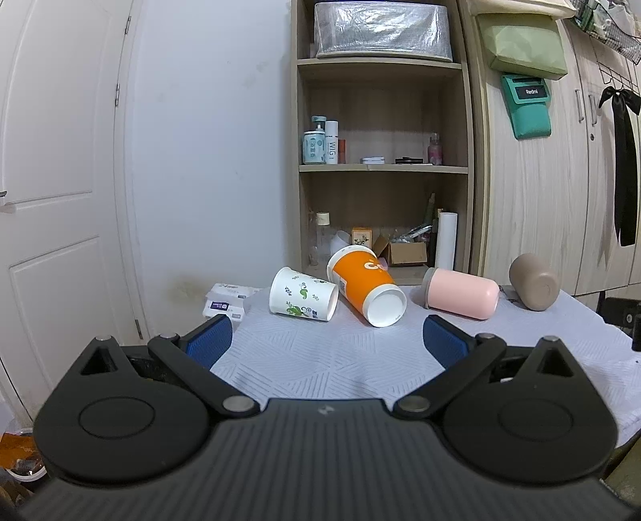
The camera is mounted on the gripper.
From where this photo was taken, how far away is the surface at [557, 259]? About 27.3 inches from the camera.
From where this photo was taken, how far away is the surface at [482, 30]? About 20.6 inches from the camera.
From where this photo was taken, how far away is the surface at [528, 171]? About 25.6 inches from the camera.
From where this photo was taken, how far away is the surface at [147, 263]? About 49.5 inches from the camera.
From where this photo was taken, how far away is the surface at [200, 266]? About 49.0 inches from the camera.
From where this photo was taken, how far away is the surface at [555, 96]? About 23.0 inches from the camera.
